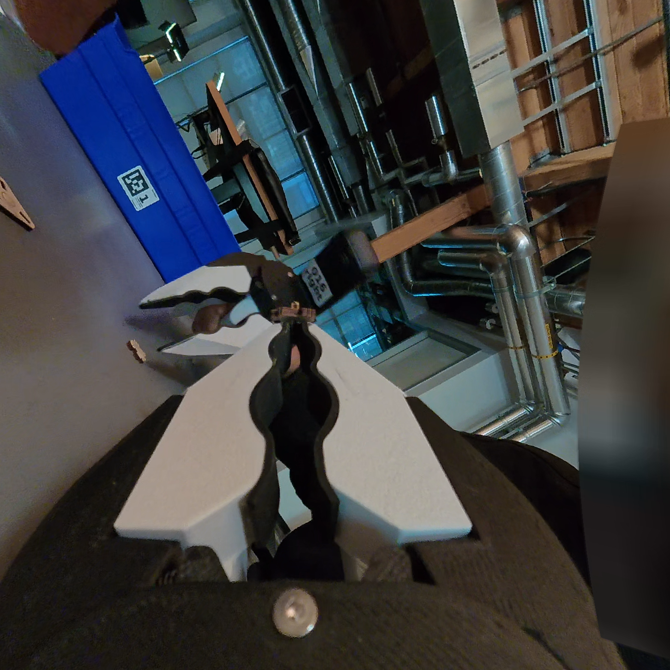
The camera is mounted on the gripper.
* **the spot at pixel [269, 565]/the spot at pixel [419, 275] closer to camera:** The spot at pixel [269, 565]
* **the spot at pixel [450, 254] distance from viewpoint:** 3.4 meters
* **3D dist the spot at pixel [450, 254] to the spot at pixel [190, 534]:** 3.6 meters
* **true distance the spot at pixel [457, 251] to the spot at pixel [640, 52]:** 1.5 meters
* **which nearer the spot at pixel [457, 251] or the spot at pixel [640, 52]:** The spot at pixel [640, 52]
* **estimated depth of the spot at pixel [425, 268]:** 4.3 meters
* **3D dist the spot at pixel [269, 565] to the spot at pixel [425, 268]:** 4.3 meters
